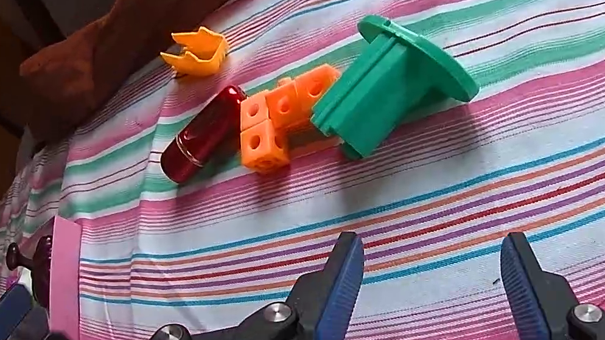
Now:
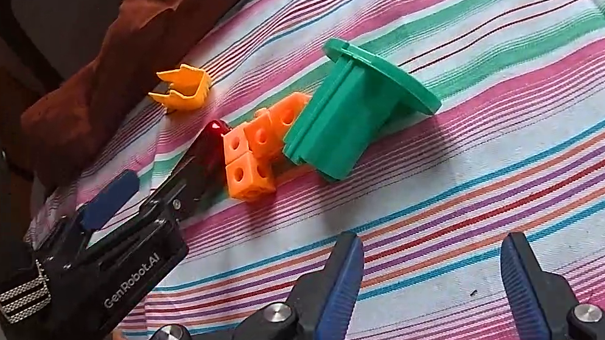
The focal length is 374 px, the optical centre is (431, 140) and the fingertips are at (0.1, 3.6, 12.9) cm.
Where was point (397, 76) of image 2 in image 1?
[440, 58]
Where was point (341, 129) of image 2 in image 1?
[376, 104]
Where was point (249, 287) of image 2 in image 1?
[252, 261]
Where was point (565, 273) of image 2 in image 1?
[587, 268]
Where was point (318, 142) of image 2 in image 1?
[350, 114]
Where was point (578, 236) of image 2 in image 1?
[603, 232]
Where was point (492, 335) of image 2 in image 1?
[511, 325]
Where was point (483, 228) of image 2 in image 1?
[510, 217]
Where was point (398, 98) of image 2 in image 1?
[434, 82]
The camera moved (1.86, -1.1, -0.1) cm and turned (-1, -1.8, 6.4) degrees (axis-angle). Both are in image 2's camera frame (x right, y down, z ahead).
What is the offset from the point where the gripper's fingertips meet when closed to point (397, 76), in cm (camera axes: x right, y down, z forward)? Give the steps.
Same point in image 1: (440, 58)
Lens distortion: small
Without the rotation = (440, 58) rotated by (1, 1.8, -6.4) degrees = (442, 50)
Parallax in x = 442 − 397 = 45 px
Pixels from centre = 442 − 431 = 11 px
Depth = (focal length × move right − pixels from centre × move ahead) / parallax = (374 × 1.86 − 11 × (-0.1)) / 45 = (695.64 − (-1.1)) / 45 = 696.74 / 45 = 15.5 cm
Right of the camera = (x − centre x) × depth / focal length = (397 − 431) × 15.5 / 374 = -1.4 cm
Down from the camera = (y − centre y) × depth / focal length = (76 − 140) × 15.5 / 374 = -2.7 cm
Offset = (right, down, depth) − fingertips = (-1.4, -2.7, 15.5) − (0.1, 3.6, 12.9) = (-1.5, -6.3, 2.6) cm
Would the fingertips close on that exact spot? no
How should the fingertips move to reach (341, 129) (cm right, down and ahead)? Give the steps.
Same point in image 1: (376, 104)
Lens distortion: small
Without the rotation = (376, 104) rotated by (1, 1.8, -6.4) degrees = (384, 103)
Parallax in x = 384 − 341 = 43 px
Pixels from centre = 384 − 431 = -47 px
Depth = (focal length × move right − pixels from centre × move ahead) / parallax = (374 × 1.86 − (-47) × (-0.1)) / 43 = (695.64 − 4.7) / 43 = 690.94 / 43 = 16.1 cm
Right of the camera = (x − centre x) × depth / focal length = (341 − 431) × 16.1 / 374 = -3.9 cm
Down from the camera = (y − centre y) × depth / focal length = (129 − 140) × 16.1 / 374 = -0.5 cm
Offset = (right, down, depth) − fingertips = (-3.9, -0.5, 16.1) − (0.1, 3.6, 12.9) = (-4.0, -4.1, 3.2) cm
Would the fingertips close on that exact spot? no
